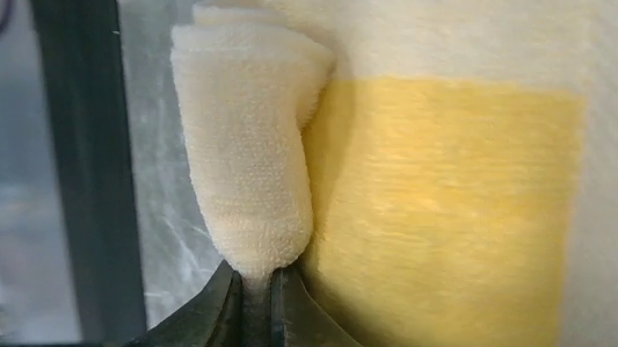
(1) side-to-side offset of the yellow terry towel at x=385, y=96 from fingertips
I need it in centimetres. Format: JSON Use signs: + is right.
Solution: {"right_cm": 2.9}
